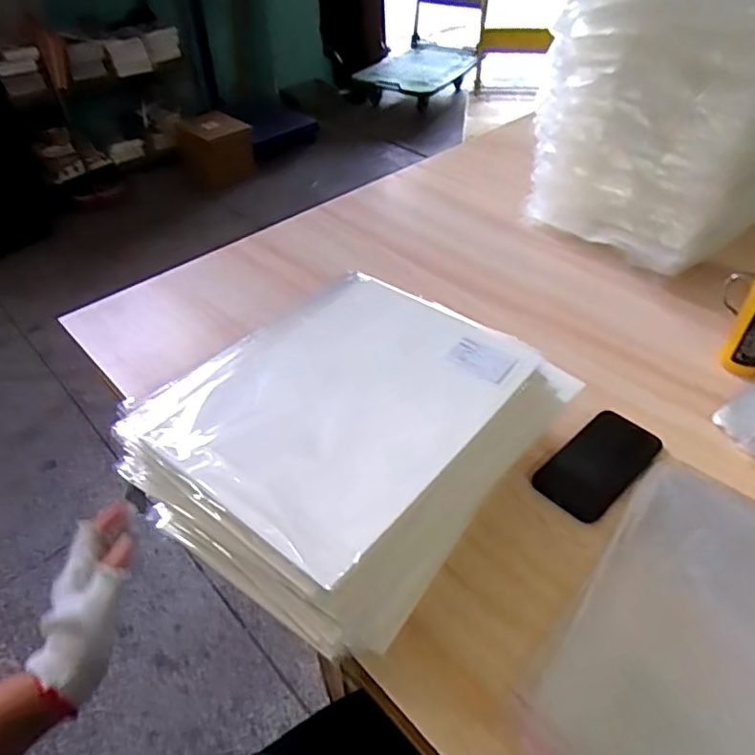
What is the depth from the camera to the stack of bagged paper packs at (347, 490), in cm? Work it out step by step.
Edges: (458, 312), (246, 595)
Real size parallel to the image plane ≈ 33.3 cm
Size in pixels = √((458 − 246)² + (595 − 312)²) = 354 px
Focal length ≈ 590 px
Distance = focal length × real size ÷ size in pixels = 590 × 33.3 ÷ 354 = 55.5 cm
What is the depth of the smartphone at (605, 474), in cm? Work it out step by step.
Edges: (636, 424), (557, 506)
Real size parallel to the image plane ≈ 12.2 cm
Size in pixels = √((636 − 557)² + (506 − 424)²) = 114 px
Distance = focal length × real size ÷ size in pixels = 590 × 12.2 ÷ 114 = 63.1 cm
